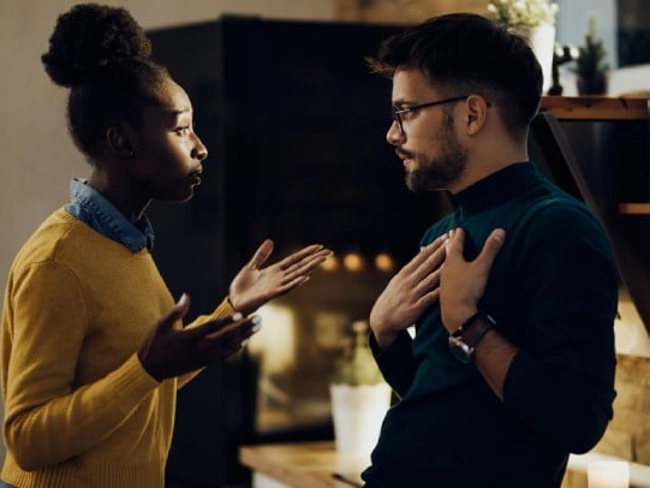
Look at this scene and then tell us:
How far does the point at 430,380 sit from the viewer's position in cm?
182

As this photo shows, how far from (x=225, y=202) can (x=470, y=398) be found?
6.07 ft

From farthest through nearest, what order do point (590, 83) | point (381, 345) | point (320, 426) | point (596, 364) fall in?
point (320, 426) → point (590, 83) → point (381, 345) → point (596, 364)

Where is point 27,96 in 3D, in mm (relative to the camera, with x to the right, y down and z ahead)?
(-954, -471, 4144)

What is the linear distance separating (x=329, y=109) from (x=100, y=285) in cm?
178

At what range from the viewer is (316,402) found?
12.1 ft

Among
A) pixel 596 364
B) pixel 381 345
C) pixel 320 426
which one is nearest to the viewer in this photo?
pixel 596 364

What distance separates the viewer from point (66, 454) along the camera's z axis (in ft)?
6.20

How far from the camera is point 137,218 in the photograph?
6.92ft

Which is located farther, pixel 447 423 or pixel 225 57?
pixel 225 57

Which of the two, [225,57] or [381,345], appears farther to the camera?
[225,57]

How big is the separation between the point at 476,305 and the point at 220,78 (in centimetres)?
194

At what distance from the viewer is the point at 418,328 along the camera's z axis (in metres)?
1.91

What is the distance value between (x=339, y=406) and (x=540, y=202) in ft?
5.94

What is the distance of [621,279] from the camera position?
8.90 ft

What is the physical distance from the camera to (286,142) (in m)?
3.60

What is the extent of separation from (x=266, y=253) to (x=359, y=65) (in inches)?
66.4

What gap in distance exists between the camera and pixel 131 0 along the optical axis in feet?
14.2

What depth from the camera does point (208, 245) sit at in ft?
11.7

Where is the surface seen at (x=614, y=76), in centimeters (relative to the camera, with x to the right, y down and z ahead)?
(70, -41, 310)

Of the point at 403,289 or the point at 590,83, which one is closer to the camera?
the point at 403,289

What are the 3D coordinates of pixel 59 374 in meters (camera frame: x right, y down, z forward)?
(-0.39, 0.19, 1.88)

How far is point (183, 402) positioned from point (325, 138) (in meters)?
0.85
